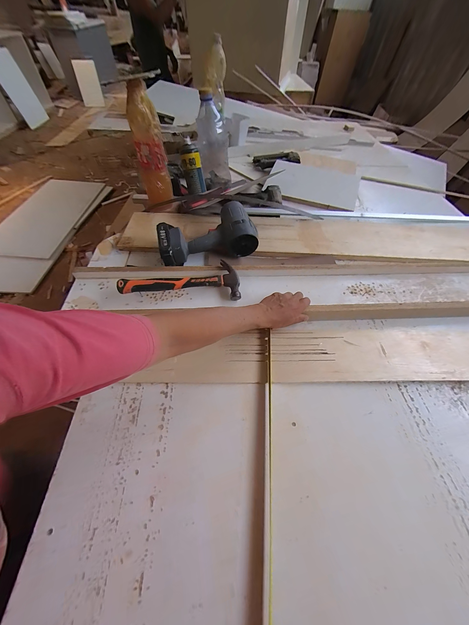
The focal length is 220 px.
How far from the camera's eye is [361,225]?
756 millimetres

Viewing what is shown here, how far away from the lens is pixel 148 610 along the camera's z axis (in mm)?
275

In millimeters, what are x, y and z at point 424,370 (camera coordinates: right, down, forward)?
(395, 120, 461)

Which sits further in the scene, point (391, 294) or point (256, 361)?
point (391, 294)

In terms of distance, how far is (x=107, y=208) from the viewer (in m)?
2.208

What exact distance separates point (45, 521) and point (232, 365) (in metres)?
0.354

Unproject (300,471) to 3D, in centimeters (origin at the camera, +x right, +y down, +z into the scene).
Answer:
(10.8, 25.9, 36.1)

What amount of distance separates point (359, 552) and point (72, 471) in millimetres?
440

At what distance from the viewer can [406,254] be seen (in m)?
0.683

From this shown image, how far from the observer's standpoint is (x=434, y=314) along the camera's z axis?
1.771 ft

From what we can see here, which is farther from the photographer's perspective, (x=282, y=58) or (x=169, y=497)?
(x=282, y=58)

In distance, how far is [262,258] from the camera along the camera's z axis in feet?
2.128

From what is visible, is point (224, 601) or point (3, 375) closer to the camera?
point (3, 375)

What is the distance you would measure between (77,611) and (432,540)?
1.580ft

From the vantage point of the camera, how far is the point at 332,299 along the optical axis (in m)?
0.572

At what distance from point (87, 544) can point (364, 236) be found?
3.076 feet

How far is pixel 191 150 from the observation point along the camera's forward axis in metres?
0.718

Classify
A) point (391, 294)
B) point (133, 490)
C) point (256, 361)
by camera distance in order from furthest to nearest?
point (391, 294) → point (256, 361) → point (133, 490)

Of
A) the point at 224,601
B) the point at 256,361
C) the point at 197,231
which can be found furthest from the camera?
the point at 197,231

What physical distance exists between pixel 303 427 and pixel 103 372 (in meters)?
0.346

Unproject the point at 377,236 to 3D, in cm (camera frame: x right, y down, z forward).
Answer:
(46.6, -25.0, 72.5)

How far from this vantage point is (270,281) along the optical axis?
1.927 ft

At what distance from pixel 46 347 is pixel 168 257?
42.9cm
